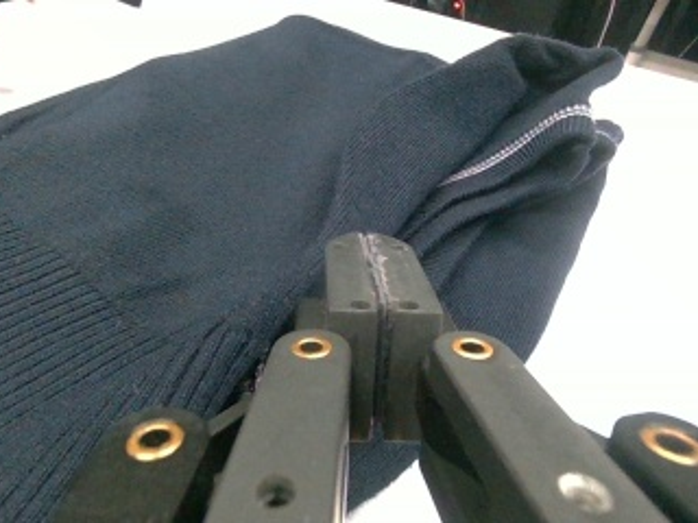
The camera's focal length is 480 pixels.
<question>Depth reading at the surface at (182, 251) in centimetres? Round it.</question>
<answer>19 cm</answer>
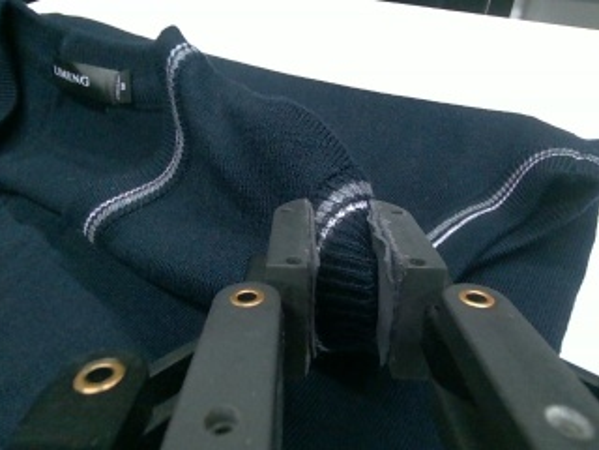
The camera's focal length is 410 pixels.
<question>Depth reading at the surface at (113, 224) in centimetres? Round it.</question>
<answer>17 cm</answer>
